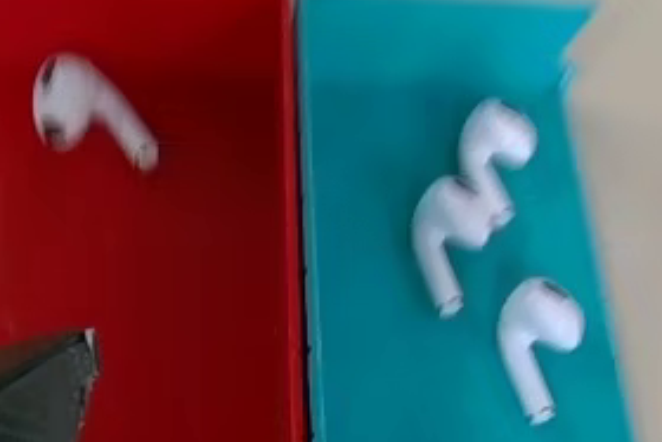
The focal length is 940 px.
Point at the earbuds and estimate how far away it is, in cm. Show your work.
Pixel: (91, 105)
Edges: (64, 150), (122, 92)
Span in pixels = √((122 − 64)² + (150 − 92)²) = 82 px
Physical span ≈ 2.0 cm
Distance from the camera = focal length × physical span / span in pixels = 940 × 2.0 / 82 = 22.9 cm
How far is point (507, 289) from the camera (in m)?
0.229
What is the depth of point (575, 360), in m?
0.224
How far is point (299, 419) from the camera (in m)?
0.180
